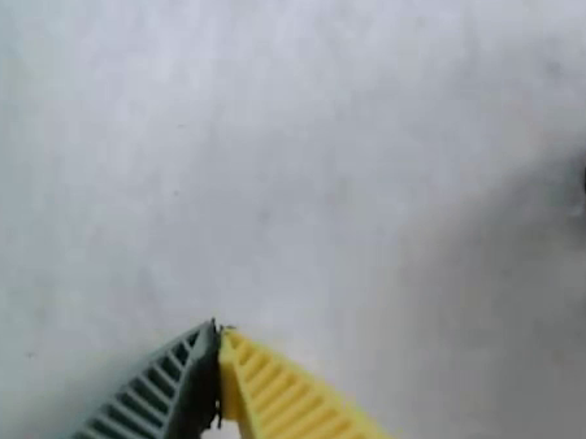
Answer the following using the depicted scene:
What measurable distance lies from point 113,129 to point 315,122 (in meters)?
0.054

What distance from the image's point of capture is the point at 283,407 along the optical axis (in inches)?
4.05

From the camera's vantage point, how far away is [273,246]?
0.151 metres

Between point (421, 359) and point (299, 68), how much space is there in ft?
0.273

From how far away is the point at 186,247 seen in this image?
14.9cm

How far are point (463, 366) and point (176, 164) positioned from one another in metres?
0.089

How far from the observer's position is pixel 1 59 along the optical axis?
0.519 ft

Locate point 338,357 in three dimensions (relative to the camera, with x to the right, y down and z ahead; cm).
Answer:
(1.1, 3.4, 14.5)

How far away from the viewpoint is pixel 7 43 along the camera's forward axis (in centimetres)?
16.0

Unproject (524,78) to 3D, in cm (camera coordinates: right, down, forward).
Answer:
(6.2, -3.8, 16.4)

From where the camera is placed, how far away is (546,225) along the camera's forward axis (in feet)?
0.510

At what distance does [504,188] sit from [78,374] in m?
0.118

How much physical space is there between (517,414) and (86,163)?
12.6cm

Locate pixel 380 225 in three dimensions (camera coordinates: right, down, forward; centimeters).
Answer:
(2.2, 0.2, 15.3)

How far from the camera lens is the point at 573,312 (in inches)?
5.94

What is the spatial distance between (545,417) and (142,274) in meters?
0.104

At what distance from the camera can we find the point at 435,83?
163 mm

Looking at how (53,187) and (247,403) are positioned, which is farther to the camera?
(53,187)

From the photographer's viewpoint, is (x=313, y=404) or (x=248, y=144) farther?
(x=248, y=144)

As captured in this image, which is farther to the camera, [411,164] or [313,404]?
[411,164]

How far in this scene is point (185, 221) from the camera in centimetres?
15.1
